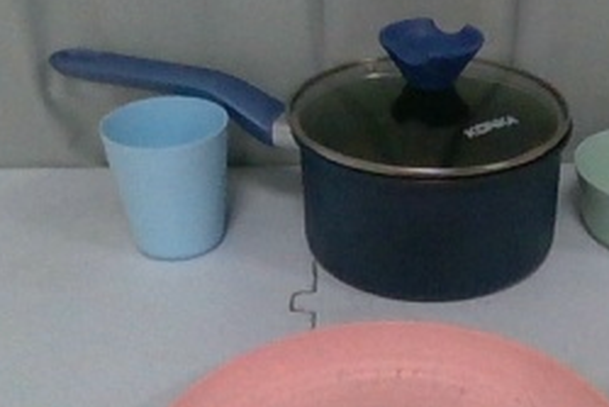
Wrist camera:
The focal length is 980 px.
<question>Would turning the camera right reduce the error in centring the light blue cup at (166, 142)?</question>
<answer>no</answer>
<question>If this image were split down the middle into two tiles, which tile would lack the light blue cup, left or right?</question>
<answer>right</answer>
